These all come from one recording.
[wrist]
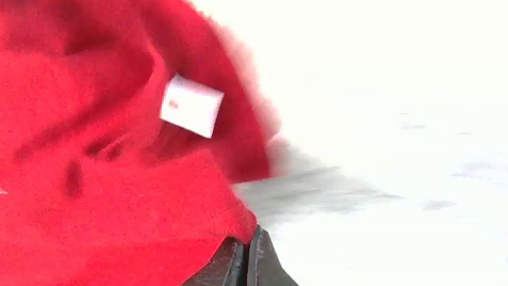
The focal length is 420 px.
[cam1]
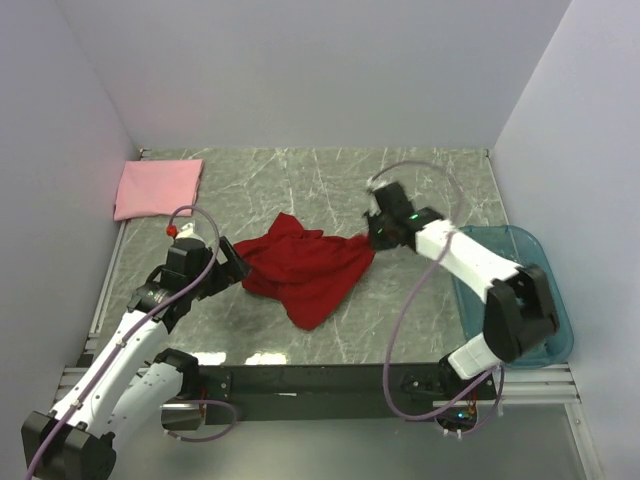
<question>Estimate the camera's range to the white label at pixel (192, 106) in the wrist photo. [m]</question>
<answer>0.219 m</answer>
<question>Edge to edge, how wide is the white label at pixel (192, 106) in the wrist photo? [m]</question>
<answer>0.029 m</answer>
